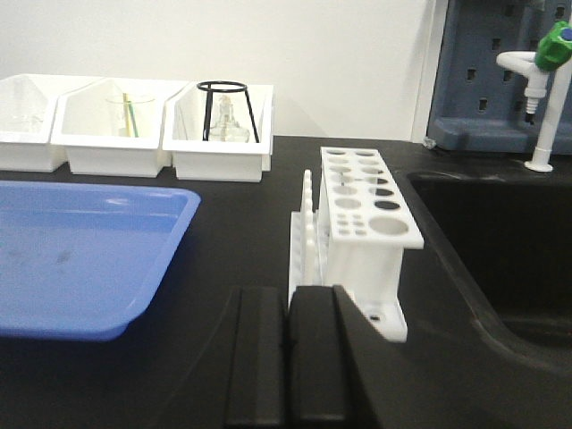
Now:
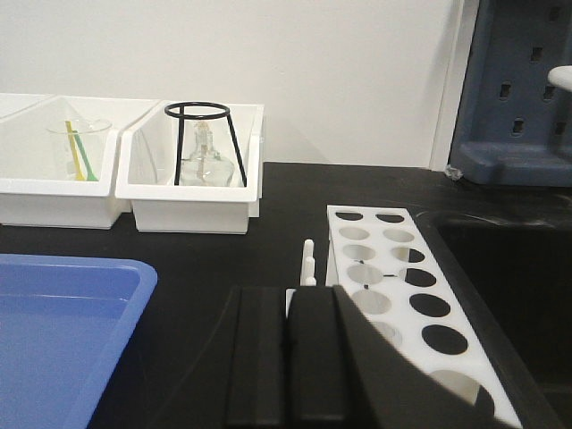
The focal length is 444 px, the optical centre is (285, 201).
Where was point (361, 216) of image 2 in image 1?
[345, 153]
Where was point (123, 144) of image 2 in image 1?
[168, 109]
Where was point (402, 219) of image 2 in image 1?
[373, 155]
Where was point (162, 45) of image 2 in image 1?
[190, 37]
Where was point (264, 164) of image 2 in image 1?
[274, 136]
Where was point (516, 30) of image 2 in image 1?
[479, 25]
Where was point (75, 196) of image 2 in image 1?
[132, 149]
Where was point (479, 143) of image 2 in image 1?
[451, 118]
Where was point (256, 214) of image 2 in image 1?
[268, 168]
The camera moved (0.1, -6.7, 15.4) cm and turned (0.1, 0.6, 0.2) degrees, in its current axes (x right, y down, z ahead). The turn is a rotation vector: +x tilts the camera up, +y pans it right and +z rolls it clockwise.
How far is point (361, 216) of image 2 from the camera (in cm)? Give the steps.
Match in image 1: (345, 153)
Lens distortion: small
Corrected for the turn = (345, 153) rotated by (-0.1, -0.6, -0.2) degrees = (340, 154)
Disparity in y = 154 − 216 = -62 px
Pixels from centre = 154 − 201 = -47 px
Depth = (focal length × move down − pixels from centre × move ahead) / disparity = (444 × (-6.7) − (-47) × 15.4) / (-62) = (-2974.8 − (-723.8)) / (-62) = -2251 / (-62) = 36.3 cm
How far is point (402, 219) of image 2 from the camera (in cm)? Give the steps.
Match in image 1: (373, 155)
Lens distortion: small
Corrected for the turn = (373, 155) rotated by (-0.1, -0.6, -0.2) degrees = (368, 156)
Disparity in y = 156 − 219 = -63 px
Pixels from centre = 156 − 201 = -45 px
Depth = (focal length × move down − pixels from centre × move ahead) / disparity = (444 × (-6.7) − (-45) × 15.4) / (-63) = (-2974.8 − (-693)) / (-63) = -2281.8 / (-63) = 36.2 cm
